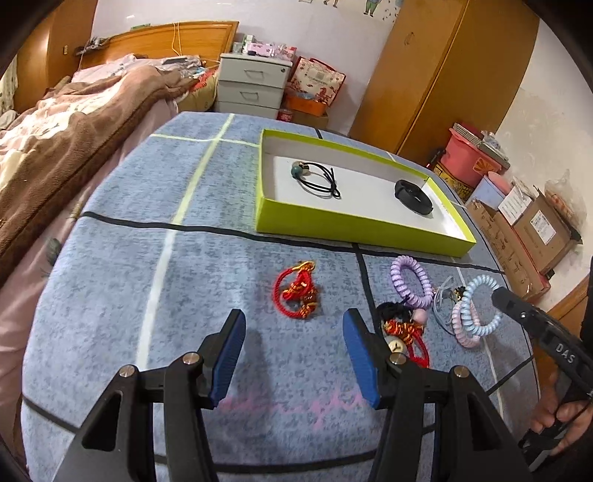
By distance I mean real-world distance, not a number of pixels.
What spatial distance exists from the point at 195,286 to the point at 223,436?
95mm

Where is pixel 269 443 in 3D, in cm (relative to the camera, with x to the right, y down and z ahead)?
(-1.2, 9.9, 8.9)

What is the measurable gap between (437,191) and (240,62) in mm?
1187

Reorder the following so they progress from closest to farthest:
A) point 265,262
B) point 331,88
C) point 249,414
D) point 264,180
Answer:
point 249,414 < point 265,262 < point 264,180 < point 331,88

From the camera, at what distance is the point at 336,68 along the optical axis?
123.1 cm

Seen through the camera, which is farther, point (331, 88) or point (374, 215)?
point (331, 88)

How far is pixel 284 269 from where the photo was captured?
0.543 feet

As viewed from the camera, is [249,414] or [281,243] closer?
[249,414]

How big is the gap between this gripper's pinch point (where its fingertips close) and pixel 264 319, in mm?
20

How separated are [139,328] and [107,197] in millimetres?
138

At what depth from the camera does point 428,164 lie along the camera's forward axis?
990 millimetres

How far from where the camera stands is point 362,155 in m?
0.287

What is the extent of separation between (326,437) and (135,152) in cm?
33.4

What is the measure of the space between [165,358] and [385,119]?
1.432m

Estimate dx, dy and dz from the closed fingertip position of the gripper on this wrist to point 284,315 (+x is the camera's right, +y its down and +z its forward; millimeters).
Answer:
(-5, 4, 14)

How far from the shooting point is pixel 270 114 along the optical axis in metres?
1.154

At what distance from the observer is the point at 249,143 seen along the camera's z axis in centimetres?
27.7

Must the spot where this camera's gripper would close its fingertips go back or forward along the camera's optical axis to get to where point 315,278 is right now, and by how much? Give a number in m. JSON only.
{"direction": "forward", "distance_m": 0.038}

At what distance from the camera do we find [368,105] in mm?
1291

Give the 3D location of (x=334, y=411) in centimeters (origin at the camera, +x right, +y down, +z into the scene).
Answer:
(2.4, 9.1, 10.9)

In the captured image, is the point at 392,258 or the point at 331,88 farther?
the point at 331,88

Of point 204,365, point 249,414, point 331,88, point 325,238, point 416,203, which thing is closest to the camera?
point 204,365

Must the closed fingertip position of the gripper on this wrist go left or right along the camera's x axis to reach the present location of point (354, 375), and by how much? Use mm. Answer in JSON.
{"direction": "right", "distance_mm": 40}

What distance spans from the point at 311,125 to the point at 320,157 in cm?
138.9

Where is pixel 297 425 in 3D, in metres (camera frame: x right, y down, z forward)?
(0.003, 0.093, 0.100)

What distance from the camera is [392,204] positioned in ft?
0.883

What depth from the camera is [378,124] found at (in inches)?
45.87
